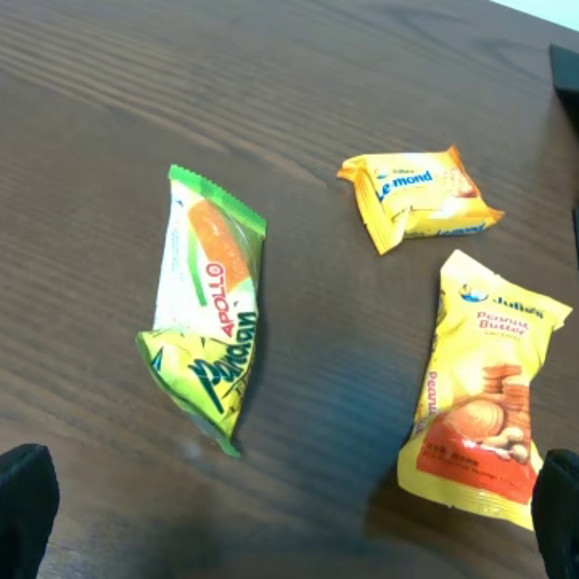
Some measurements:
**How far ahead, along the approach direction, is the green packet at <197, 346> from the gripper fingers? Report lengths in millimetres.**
96 mm

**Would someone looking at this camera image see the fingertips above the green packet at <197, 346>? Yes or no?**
no

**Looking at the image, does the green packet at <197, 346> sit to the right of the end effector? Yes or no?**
no

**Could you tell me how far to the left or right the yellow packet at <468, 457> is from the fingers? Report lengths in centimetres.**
right 6.8 cm

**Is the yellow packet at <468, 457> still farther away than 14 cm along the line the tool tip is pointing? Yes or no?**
no

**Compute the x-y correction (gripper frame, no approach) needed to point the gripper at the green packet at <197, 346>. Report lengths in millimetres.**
left 35 mm, down 33 mm

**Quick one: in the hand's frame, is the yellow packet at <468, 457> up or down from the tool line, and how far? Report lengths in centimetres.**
down 7.2 cm

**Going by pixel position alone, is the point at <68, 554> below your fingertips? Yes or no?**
yes

